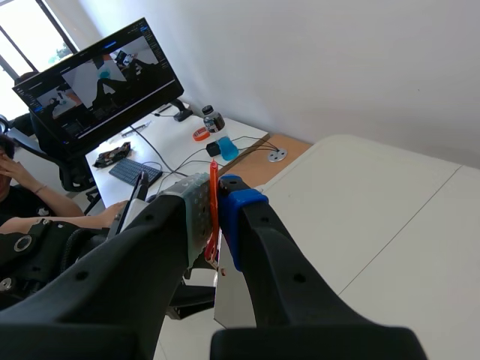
- If the camera were centred on the monitor and should pan to centre the bottle @ column 214, row 121, which pan direction would be an error, left or right?
= left
- Would a block dropped immediately to the image-right of the blue solution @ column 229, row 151 crowd the space between the blue solution and the monitor?
= no
